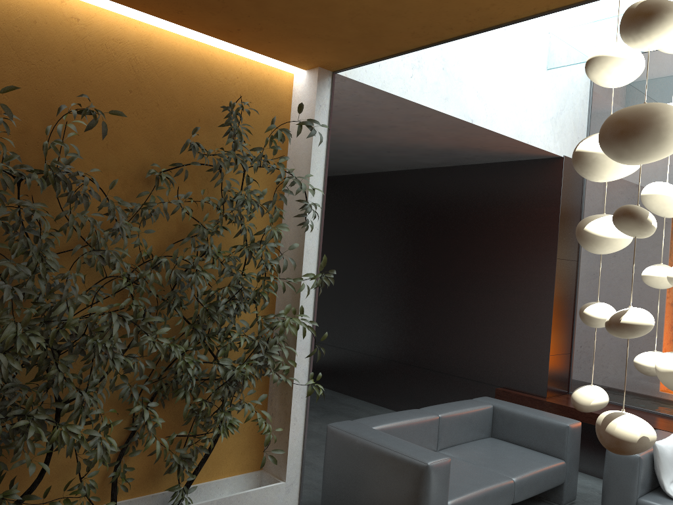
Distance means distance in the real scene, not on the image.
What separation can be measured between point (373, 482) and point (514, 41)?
3.84 m

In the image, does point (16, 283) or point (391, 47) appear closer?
point (16, 283)

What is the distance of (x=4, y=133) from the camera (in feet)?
8.95

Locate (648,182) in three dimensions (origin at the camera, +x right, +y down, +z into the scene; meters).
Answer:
(3.01, -0.68, 5.63)

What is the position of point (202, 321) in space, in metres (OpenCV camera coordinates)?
(-0.74, 0.38, 3.19)

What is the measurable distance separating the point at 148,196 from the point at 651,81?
501 cm

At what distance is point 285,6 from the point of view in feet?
9.23

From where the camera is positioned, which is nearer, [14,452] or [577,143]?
[14,452]

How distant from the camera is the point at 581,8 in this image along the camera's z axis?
16.3ft

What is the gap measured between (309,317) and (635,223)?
274 cm

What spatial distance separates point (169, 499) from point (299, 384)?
985 mm

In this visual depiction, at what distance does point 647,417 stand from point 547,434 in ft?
4.15

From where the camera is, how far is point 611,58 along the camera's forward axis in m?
1.31

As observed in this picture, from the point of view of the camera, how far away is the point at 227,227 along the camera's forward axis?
3.27 m

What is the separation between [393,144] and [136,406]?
3827 millimetres

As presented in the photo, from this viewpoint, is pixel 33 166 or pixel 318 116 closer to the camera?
pixel 33 166

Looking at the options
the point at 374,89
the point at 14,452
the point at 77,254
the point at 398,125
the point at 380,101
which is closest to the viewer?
the point at 14,452

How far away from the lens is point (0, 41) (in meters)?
2.70

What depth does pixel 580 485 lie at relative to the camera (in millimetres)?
5106

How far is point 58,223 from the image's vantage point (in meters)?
2.90

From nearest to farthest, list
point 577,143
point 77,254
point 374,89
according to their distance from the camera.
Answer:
point 77,254 → point 374,89 → point 577,143

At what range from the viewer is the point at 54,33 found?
112 inches

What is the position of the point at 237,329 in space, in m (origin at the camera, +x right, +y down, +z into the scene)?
(-0.57, 0.44, 3.33)
